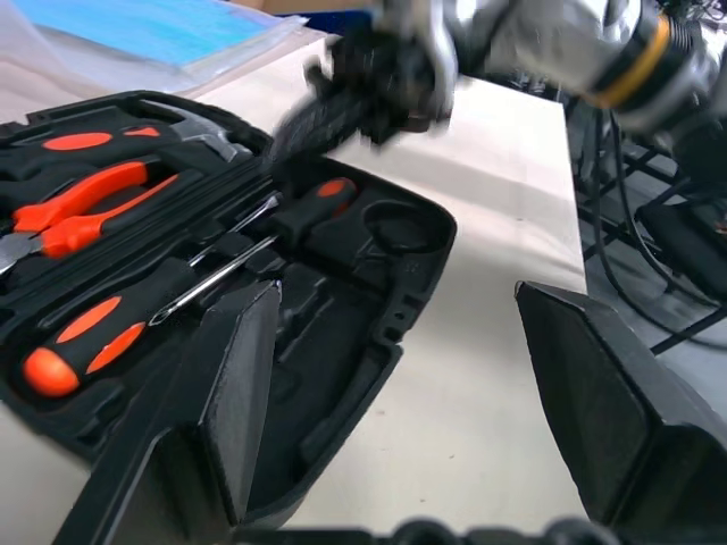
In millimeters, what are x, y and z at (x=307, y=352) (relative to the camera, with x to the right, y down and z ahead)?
(-24, 37, 208)

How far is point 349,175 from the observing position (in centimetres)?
32.1

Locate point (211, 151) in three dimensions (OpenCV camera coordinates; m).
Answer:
(-0.101, -0.083, 0.307)

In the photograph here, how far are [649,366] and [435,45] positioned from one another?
8.03 inches

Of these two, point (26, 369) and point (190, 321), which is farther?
point (190, 321)

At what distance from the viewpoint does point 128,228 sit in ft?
0.743

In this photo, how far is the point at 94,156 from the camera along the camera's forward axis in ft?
0.865

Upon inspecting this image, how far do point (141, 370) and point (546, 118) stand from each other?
1.965ft

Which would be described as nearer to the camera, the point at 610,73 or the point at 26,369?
the point at 26,369

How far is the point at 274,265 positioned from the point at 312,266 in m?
0.027

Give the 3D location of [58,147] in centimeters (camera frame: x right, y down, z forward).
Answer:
(-17.6, -7.4, 26.1)

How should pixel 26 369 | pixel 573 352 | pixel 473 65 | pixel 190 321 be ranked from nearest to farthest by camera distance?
pixel 573 352
pixel 26 369
pixel 190 321
pixel 473 65

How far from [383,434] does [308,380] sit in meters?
0.041

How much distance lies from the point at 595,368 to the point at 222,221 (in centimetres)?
22.4

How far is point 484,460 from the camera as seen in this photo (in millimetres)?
199

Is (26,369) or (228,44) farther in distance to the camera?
(228,44)

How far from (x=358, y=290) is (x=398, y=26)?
0.140m

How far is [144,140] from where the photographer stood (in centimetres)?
28.9

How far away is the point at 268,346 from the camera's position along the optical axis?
0.310 feet

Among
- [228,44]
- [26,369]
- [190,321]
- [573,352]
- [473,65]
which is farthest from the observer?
[228,44]

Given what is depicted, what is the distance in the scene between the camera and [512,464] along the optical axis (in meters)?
0.201

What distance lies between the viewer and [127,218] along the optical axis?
0.759 feet

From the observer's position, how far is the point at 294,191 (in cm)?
30.4
